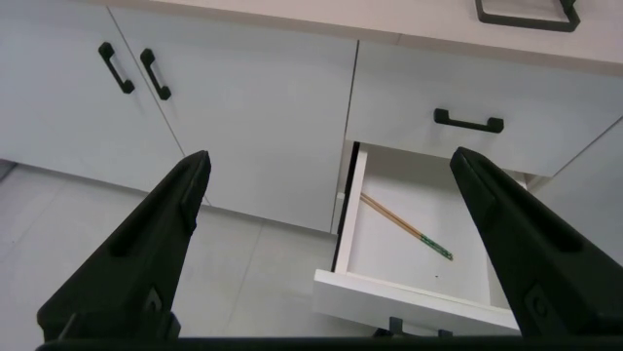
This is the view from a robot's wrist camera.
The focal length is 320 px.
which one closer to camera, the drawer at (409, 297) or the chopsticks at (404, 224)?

the drawer

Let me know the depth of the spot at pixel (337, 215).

0.853 metres

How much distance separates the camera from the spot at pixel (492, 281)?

0.636 metres

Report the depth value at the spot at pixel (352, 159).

0.678 metres

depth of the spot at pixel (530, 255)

0.085 metres

